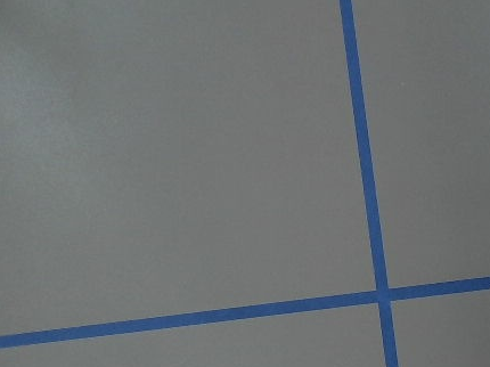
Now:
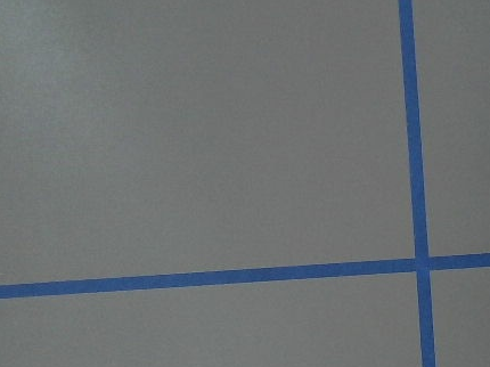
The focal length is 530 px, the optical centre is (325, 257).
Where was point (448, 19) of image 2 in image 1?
[392, 76]
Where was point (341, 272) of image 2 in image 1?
[310, 307]
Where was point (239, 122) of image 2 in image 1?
[212, 177]
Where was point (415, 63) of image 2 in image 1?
[365, 116]
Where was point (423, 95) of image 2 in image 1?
[374, 143]
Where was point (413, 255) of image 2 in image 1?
[374, 288]
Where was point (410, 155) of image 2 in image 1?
[366, 198]
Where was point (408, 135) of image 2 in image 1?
[363, 179]
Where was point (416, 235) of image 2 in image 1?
[376, 269]
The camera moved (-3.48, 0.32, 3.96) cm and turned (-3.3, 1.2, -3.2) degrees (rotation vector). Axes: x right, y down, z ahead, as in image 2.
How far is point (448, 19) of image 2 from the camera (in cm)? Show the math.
Same point in image 1: (392, 76)
Lens distortion: small
Corrected for the turn = (392, 76) rotated by (3.3, -1.2, 3.2) degrees = (393, 46)
Disparity in x = 393 − 448 = -55 px
Pixels from centre = 393 − 325 = 68 px
Depth = (focal length × move right − pixels from centre × move ahead) ÷ disparity = (530 × (-3.48) − 68 × 3.96) ÷ (-55) = (-1844.4 − 269.28) ÷ (-55) = -2113.68 ÷ (-55) = 38.4 cm
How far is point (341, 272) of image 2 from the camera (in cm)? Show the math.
Same point in image 1: (310, 307)
Lens distortion: small
Corrected for the turn = (310, 307) rotated by (3.3, -1.2, 3.2) degrees = (297, 275)
Disparity in x = 297 − 341 = -44 px
Pixels from centre = 297 − 325 = -28 px
Depth = (focal length × move right − pixels from centre × move ahead) ÷ disparity = (530 × (-3.48) − (-28) × 3.96) ÷ (-44) = (-1844.4 − (-110.88)) ÷ (-44) = -1733.52 ÷ (-44) = 39.4 cm
